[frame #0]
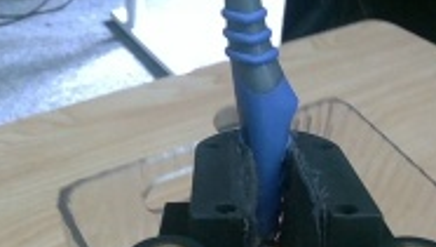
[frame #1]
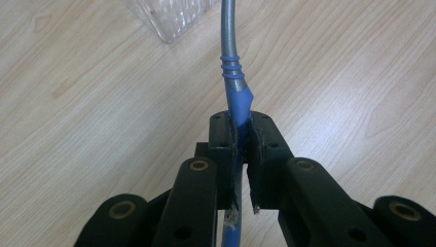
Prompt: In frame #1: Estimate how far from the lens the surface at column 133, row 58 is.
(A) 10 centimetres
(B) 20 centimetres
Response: B

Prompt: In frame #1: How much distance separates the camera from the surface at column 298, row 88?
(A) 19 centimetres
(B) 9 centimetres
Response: A

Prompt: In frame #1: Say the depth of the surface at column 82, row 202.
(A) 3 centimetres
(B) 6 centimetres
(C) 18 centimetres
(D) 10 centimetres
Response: C

